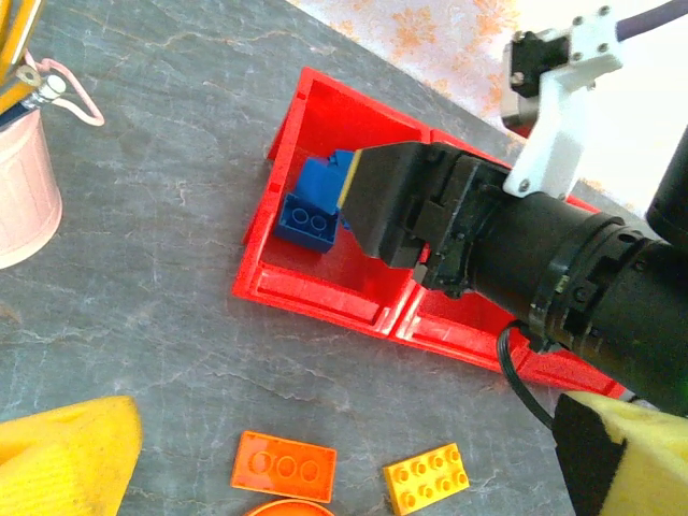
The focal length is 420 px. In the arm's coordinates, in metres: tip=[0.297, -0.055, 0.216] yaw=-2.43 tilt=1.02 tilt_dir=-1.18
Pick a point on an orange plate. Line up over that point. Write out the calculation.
Orange plate: at (283, 466)
Where the gripper would land: (193, 458)
Gap right in the image ≈ 0.053 m
Gap up in the image ≈ -0.003 m
Image right, in the arm's axes = (cos(yaw), sin(yaw)) = (cos(-2.43), sin(-2.43)) = (-0.757, -0.653)
Image up, in the arm's axes = (-sin(yaw), cos(yaw)) = (0.653, -0.757)
Move = gap right * image right + gap up * image up = 0.053 * (-0.757, -0.653) + (-0.003) * (0.653, -0.757) = (-0.042, -0.032) m
Goal = tip + move = (0.297, -0.055) + (-0.042, -0.032) = (0.255, -0.087) m
Distance to move = sqrt((-0.042)^2 + (-0.032)^2) = 0.053 m
Lined up before moving (within 0.02 m)? 0.053 >= 0.02, so no
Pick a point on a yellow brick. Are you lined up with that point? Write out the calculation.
Yellow brick: at (428, 476)
Where the gripper would land: (193, 458)
Gap right in the image ≈ 0.164 m
Gap up in the image ≈ -0.009 m
Image right, in the arm's axes = (cos(yaw), sin(yaw)) = (cos(-2.43), sin(-2.43)) = (-0.757, -0.653)
Image up, in the arm's axes = (-sin(yaw), cos(yaw)) = (0.653, -0.757)
Move = gap right * image right + gap up * image up = 0.164 * (-0.757, -0.653) + (-0.009) * (0.653, -0.757) = (-0.130, -0.100) m
Goal = tip + move = (0.297, -0.055) + (-0.130, -0.100) = (0.167, -0.155) m
Distance to move = sqrt((-0.130)^2 + (-0.100)^2) = 0.164 m
Lined up (within 0.02 m)? 0.164 >= 0.02, so no
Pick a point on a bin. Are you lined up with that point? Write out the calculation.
Bin: at (312, 292)
Where the gripper would land: (193, 458)
Gap right in the image ≈ 0.057 m
Gap up in the image ≈ 0.104 m
Image right, in the arm's axes = (cos(yaw), sin(yaw)) = (cos(-2.43), sin(-2.43)) = (-0.757, -0.653)
Image up, in the arm's axes = (-sin(yaw), cos(yaw)) = (0.653, -0.757)
Move = gap right * image right + gap up * image up = 0.057 * (-0.757, -0.653) + 0.104 * (0.653, -0.757) = (0.025, -0.116) m
Goal = tip + move = (0.297, -0.055) + (0.025, -0.116) = (0.322, -0.171) m
Distance to move = sqrt(0.025^2 + (-0.116)^2) = 0.119 m
Lined up (within 0.02 m)? 0.119 >= 0.02, so no
